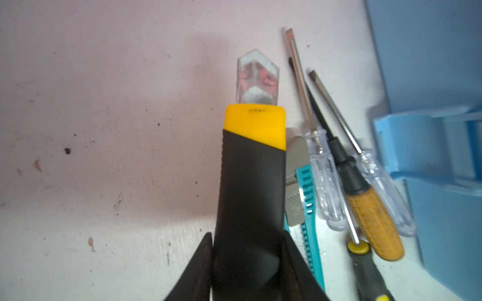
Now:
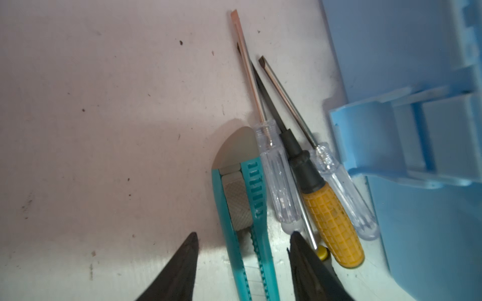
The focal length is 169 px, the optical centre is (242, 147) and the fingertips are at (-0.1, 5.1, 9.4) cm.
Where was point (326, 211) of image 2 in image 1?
[371, 211]
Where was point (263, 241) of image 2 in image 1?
[312, 236]
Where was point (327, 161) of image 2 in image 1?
[371, 167]
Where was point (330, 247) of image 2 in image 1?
[372, 242]
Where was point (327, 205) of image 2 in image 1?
[372, 206]
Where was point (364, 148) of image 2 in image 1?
[407, 154]
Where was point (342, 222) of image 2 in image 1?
[385, 221]
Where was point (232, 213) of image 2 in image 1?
[288, 212]
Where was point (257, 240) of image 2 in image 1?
[307, 234]
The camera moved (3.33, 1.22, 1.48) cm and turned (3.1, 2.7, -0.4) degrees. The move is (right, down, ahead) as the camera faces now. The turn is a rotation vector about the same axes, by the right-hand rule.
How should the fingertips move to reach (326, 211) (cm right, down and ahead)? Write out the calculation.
Same point in image 1: (371, 211)
Lens distortion: small
Without the rotation = (371, 211) rotated by (-3.1, -2.7, 0.4) degrees = (361, 220)
Shift in x = 361 - 326 = 35 px
Pixels from centre = 361 - 242 = 119 px
Depth = (focal length * move right - pixels from centre * move ahead) / shift = (169 * 3.33 - 119 * 1.48) / 35 = (562.77 - 176.12) / 35 = 386.65 / 35 = 11.0 cm
Right of the camera ~ 5.5 cm
Down from the camera ~ 3.9 cm
Offset = (right, down, depth) - fingertips = (5.5, 3.9, 11.0) - (-0.1, 5.1, 9.4) = (5.6, -1.2, 1.6) cm
Between the fingers? no
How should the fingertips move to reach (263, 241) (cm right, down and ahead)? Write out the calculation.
Same point in image 1: (312, 236)
Lens distortion: small
Without the rotation = (312, 236) rotated by (-3.1, -2.7, 0.4) degrees = (304, 247)
Shift in x = 304 - 263 = 41 px
Pixels from centre = 304 - 242 = 62 px
Depth = (focal length * move right - pixels from centre * move ahead) / shift = (169 * 3.33 - 62 * 1.48) / 41 = (562.77 - 91.76) / 41 = 471.01 / 41 = 11.5 cm
Right of the camera ~ 1.4 cm
Down from the camera ~ 6.0 cm
Offset = (right, down, depth) - fingertips = (1.4, 6.0, 11.5) - (-0.1, 5.1, 9.4) = (1.5, 0.9, 2.1) cm
Between the fingers? maybe
